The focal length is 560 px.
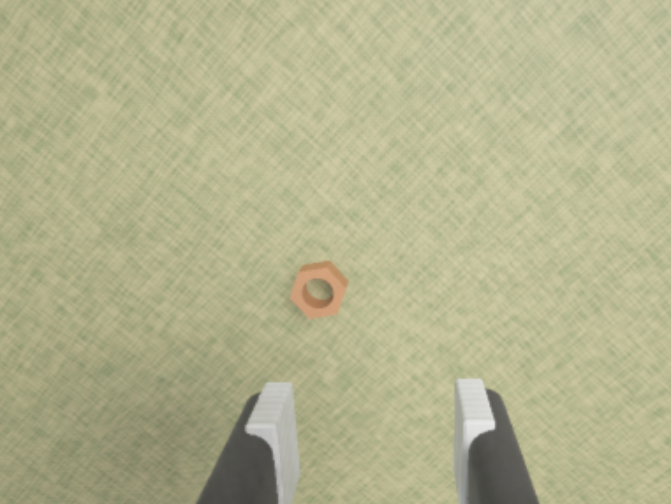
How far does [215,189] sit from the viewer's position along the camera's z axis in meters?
0.295

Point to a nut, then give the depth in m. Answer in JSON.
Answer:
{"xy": [312, 302], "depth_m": 0.297}

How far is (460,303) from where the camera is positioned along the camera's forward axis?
0.969 feet

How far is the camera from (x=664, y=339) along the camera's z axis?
287 millimetres

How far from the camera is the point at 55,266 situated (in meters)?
0.316

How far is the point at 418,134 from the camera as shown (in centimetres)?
27.5

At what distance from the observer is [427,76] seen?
0.879ft

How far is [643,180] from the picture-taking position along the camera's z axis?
26.8 centimetres

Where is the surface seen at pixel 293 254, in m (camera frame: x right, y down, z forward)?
(-0.021, 0.002, 0.299)

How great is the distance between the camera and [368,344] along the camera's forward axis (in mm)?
308
